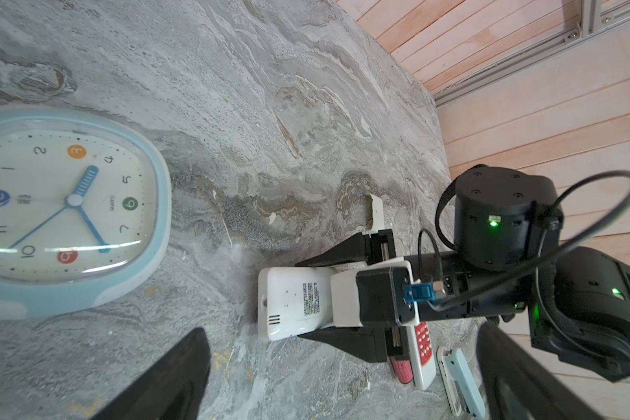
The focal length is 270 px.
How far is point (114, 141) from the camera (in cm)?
16.3
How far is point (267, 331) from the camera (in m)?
0.219
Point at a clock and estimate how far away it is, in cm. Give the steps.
Location: (56, 206)
Opposite edges: (65, 109), (65, 313)
Span in pixels = 313 - 109 = 204 px
Physical span ≈ 10.2 cm
Depth = focal length · physical span / span in pixels = 270 · 10.2 / 204 = 13.5 cm
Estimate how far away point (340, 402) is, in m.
0.292
